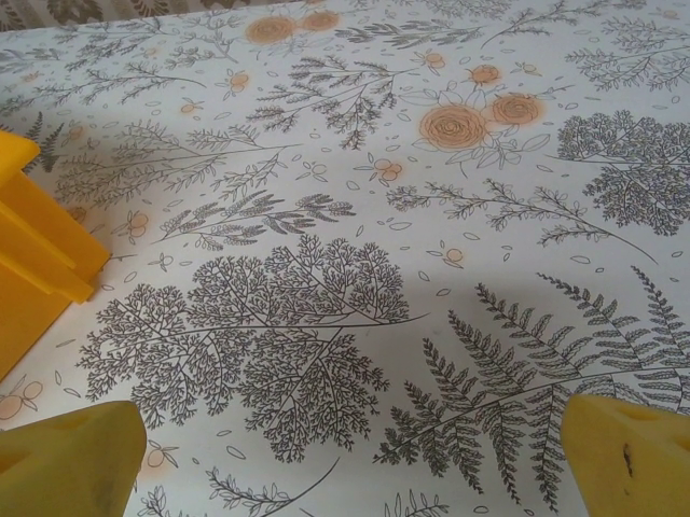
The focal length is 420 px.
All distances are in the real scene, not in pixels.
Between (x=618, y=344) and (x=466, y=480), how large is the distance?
8.7 centimetres

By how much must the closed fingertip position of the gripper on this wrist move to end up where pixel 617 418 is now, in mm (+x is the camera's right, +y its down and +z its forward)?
(48, -6, -16)

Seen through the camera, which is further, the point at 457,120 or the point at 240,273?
the point at 457,120

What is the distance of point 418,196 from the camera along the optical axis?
229 millimetres

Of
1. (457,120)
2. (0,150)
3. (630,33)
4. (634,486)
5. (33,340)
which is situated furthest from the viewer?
(630,33)

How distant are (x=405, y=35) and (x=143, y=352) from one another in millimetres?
279

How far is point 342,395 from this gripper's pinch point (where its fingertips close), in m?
0.086

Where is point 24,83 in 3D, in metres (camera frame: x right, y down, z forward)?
(-0.255, -0.138, 0.328)

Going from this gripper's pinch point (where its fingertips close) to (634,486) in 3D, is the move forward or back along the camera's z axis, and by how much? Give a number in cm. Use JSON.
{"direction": "back", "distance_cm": 2.1}

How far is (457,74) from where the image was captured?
11.12 inches

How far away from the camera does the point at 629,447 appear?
0.073 m

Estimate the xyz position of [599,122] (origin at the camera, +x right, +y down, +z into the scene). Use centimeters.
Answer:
(14.9, -8.1, 24.7)

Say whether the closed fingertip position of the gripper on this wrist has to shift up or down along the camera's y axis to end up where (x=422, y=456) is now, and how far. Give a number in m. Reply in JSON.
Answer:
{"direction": "down", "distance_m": 0.041}

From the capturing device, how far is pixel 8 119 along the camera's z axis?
1.001 feet

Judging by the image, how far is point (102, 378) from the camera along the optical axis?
190 millimetres

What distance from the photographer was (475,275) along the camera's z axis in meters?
0.200

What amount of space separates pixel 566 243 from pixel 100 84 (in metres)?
0.340

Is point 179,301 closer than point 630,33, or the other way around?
point 179,301

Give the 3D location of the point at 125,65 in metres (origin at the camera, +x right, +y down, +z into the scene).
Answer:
(-0.176, -0.152, 0.329)

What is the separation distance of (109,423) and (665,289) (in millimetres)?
218

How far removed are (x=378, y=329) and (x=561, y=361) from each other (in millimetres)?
78

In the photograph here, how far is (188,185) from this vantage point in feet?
0.821

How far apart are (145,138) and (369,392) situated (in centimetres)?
22.3

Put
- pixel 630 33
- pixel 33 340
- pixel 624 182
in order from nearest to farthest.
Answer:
1. pixel 33 340
2. pixel 624 182
3. pixel 630 33

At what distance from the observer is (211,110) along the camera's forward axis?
0.287 m

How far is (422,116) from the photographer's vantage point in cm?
26.3

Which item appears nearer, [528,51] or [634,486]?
[634,486]
